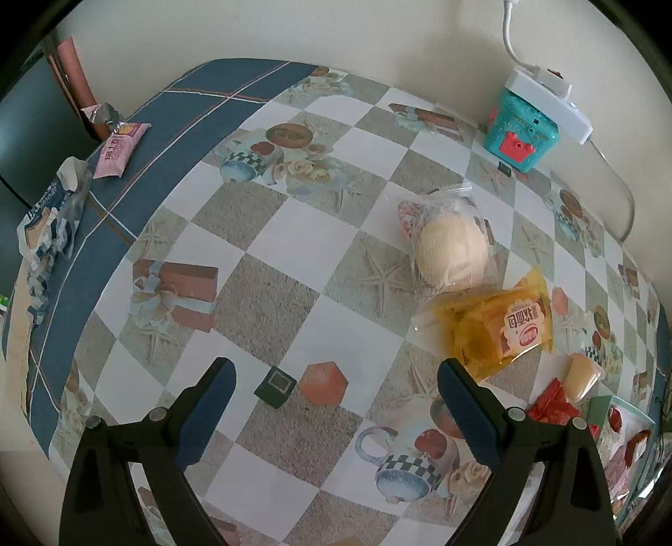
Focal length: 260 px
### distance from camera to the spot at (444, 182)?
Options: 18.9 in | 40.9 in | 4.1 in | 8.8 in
8.8 in

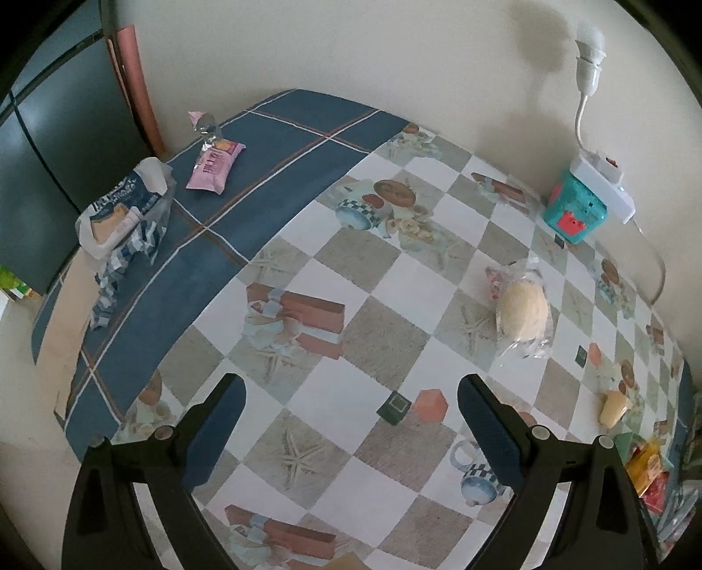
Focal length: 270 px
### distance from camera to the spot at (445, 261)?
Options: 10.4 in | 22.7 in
10.4 in

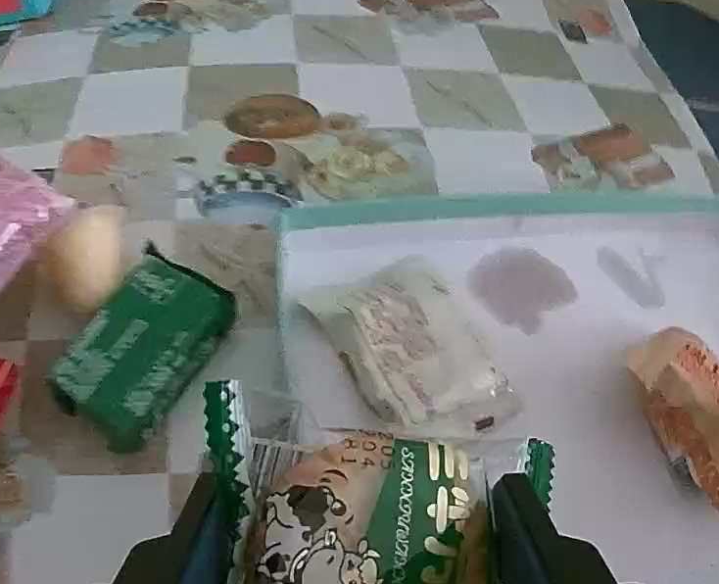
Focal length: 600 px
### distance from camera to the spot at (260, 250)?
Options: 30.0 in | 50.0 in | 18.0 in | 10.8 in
10.8 in

